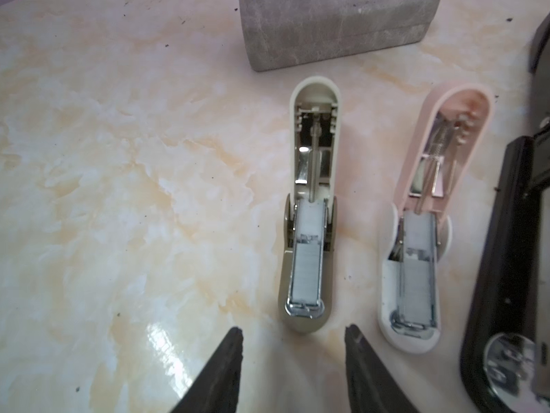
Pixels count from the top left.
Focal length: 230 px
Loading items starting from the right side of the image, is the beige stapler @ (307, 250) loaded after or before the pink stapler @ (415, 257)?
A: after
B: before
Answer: A
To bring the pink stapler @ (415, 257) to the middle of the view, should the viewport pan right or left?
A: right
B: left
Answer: A
